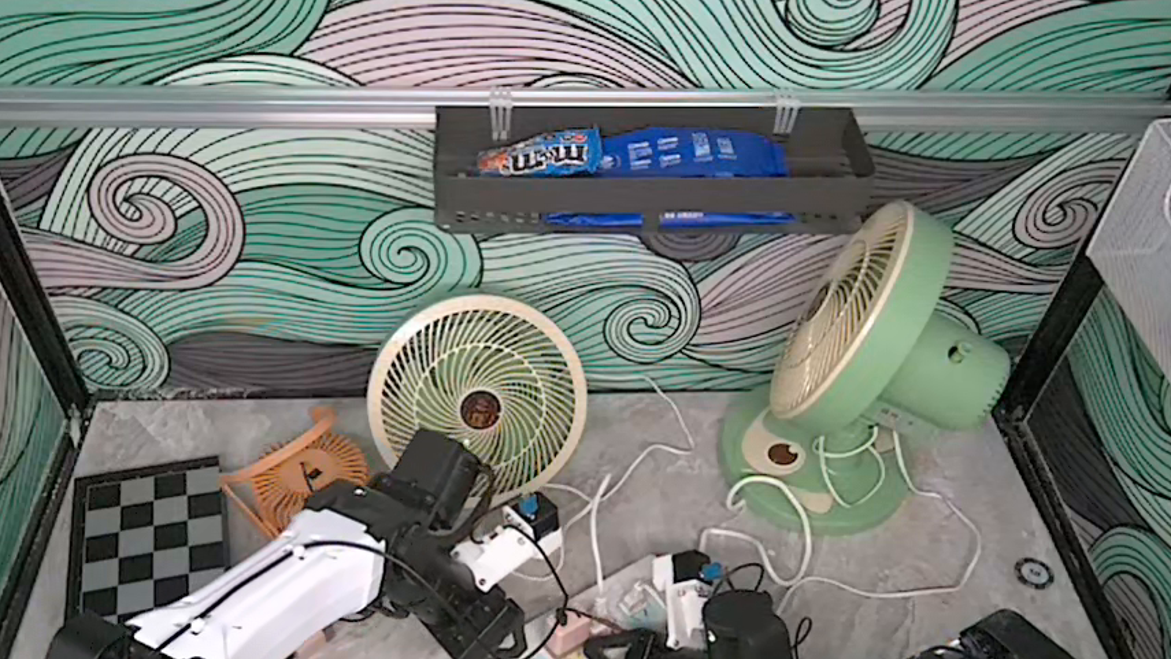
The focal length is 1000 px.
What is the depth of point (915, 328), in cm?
87.0
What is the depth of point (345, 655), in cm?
100.2
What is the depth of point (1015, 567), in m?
1.071
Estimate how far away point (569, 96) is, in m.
0.965
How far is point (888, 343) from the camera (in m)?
0.871
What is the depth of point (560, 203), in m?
0.917
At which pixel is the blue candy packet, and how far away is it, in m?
(629, 154), 0.942 m
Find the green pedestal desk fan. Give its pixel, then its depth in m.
(878, 347), 0.878 m
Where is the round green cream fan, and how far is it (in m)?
(504, 381), 1.034 m
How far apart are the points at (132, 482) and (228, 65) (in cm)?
44.9
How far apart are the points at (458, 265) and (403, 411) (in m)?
0.210
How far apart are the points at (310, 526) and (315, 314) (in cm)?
62.2
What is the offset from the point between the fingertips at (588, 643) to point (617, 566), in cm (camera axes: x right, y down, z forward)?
3.6, -6.8, 7.1
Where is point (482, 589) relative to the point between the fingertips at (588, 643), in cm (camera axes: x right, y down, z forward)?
-10.0, -6.9, -15.1
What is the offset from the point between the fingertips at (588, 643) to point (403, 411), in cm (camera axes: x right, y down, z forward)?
-18.6, -22.9, 6.7
